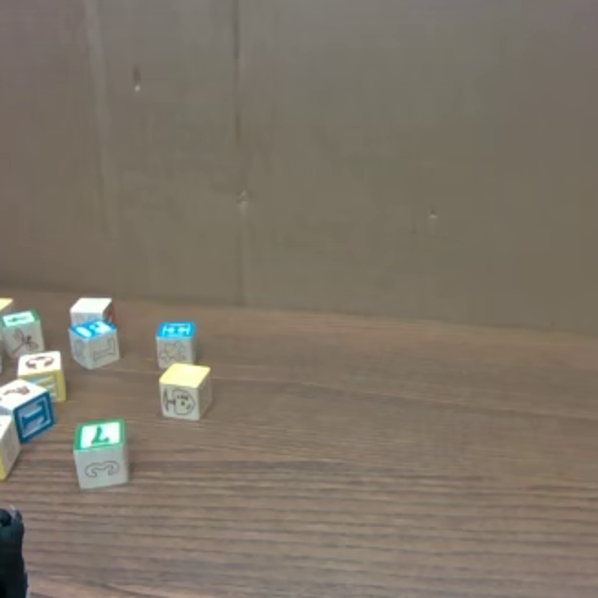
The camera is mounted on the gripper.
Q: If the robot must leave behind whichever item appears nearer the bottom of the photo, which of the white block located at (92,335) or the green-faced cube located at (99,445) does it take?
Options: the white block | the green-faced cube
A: the white block
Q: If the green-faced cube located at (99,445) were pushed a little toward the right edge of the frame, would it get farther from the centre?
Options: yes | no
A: no
